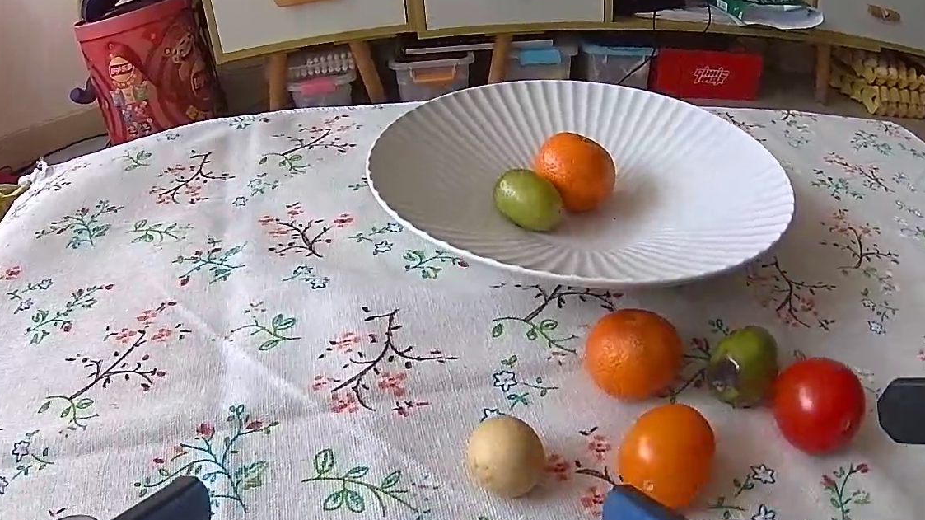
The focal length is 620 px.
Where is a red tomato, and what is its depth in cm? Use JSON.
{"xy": [819, 405], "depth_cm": 17.8}
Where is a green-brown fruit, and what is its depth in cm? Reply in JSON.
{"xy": [744, 367], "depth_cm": 20.0}
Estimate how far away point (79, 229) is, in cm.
34.0
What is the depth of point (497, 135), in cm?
34.3
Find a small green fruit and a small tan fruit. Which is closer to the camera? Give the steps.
Small green fruit: at (527, 199), depth ~ 28.5 cm
Small tan fruit: at (506, 455), depth ~ 18.8 cm
Comparison: 18.8 < 28.5
Closer to the camera: small tan fruit
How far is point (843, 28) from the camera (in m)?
1.042
